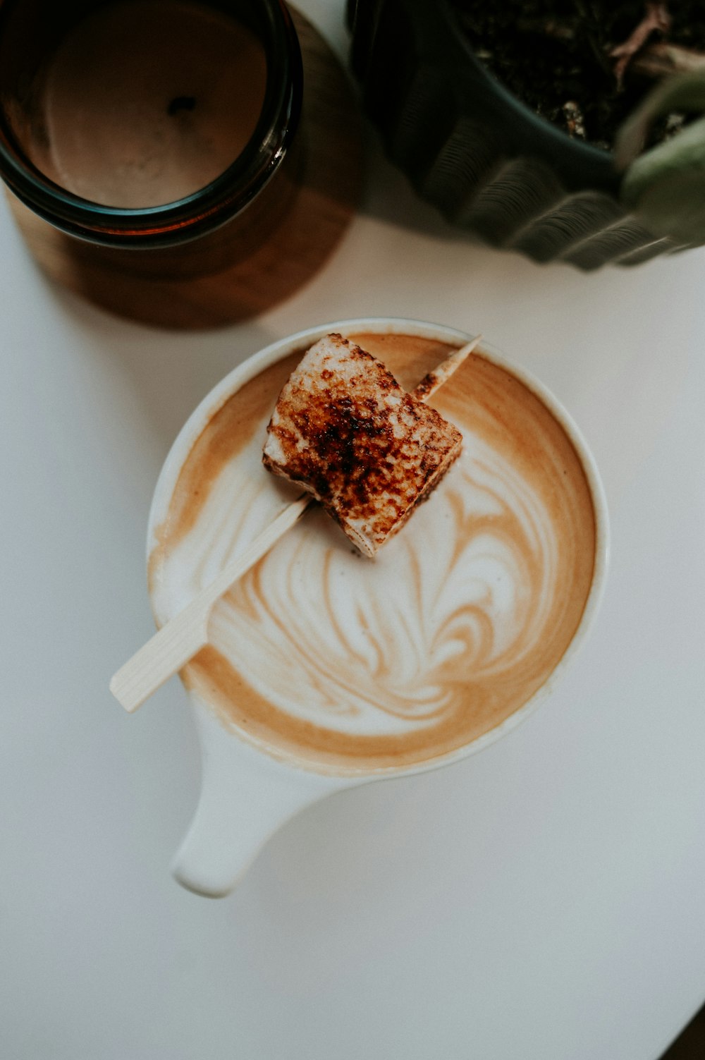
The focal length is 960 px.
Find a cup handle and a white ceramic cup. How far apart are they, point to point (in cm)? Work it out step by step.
Cup handle: pixel (240, 809), depth ≈ 20.9 cm
White ceramic cup: pixel (287, 780), depth ≈ 21.1 cm
Gap in the image plane ≈ 1.2 cm
Depth gap = 21.1 - 20.9 = 0.2 cm
Total distance = √(gap in the image plane² + depth gap²) = √(1.2² + 0.2²) = 1.2 cm
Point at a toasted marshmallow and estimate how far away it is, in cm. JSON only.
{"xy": [359, 441], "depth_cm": 20.1}
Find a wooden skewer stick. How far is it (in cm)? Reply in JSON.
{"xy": [199, 608], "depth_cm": 20.7}
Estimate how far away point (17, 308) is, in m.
0.235
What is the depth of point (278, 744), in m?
0.214
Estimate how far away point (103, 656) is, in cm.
24.8
